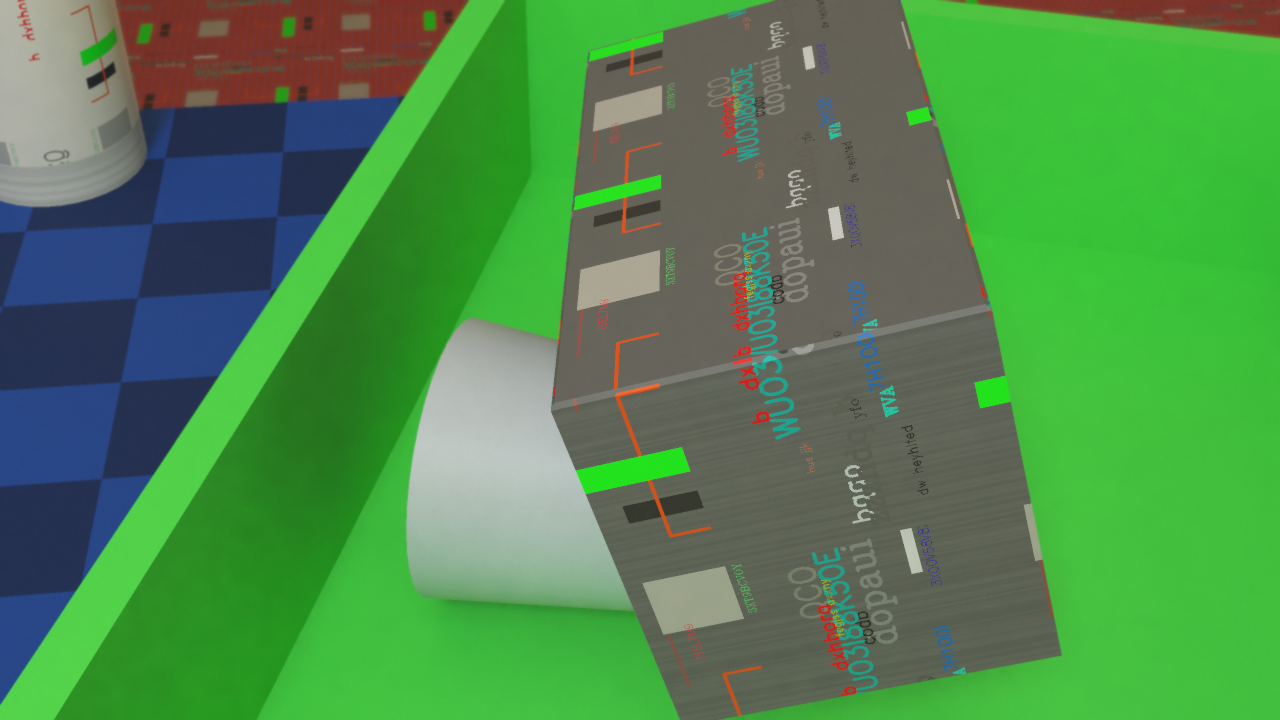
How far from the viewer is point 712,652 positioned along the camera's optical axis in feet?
0.883

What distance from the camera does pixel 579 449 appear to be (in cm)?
24.3

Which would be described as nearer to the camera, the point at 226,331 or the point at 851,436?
the point at 851,436

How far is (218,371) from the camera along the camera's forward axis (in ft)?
1.430

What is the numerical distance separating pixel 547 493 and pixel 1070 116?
0.219m

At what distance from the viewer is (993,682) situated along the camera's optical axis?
13.85 inches

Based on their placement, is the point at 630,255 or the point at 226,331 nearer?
the point at 630,255

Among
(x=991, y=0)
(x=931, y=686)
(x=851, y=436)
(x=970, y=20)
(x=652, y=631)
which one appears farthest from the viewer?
(x=991, y=0)

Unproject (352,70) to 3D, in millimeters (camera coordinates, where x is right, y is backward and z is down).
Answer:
(-437, -2371, -440)

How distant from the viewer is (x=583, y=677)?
1.152 ft

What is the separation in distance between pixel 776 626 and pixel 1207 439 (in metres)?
0.199

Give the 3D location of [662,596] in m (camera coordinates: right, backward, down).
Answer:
(0.004, -0.262, 0.040)

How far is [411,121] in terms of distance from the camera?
39.7 centimetres

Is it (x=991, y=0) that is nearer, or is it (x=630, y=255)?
(x=630, y=255)

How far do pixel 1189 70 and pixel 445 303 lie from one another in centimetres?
21.9

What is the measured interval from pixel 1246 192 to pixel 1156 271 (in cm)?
3.4

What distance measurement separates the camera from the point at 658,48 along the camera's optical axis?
33.2 centimetres

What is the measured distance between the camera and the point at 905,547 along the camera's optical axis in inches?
10.00

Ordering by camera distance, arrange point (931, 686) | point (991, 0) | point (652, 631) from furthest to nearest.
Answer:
point (991, 0), point (931, 686), point (652, 631)

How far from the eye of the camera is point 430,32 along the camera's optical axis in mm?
2468

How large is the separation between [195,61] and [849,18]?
2225 mm

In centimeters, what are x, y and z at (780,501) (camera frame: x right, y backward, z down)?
(2.2, -24.9, 2.3)

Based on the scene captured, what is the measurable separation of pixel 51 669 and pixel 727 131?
152mm
